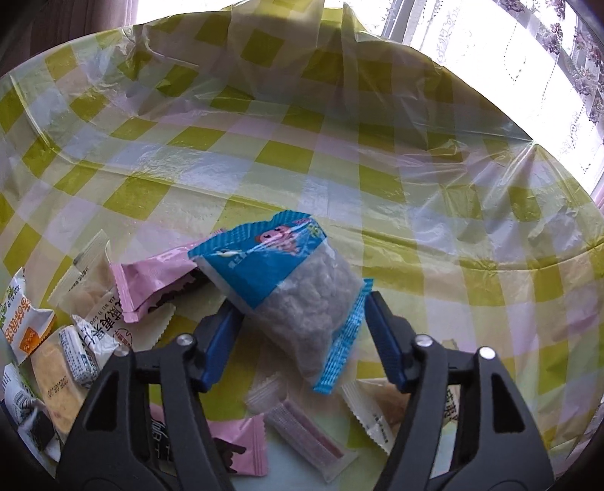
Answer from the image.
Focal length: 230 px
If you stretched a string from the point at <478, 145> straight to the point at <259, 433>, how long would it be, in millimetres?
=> Best guess: 429mm.
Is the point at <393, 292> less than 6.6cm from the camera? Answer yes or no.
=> no
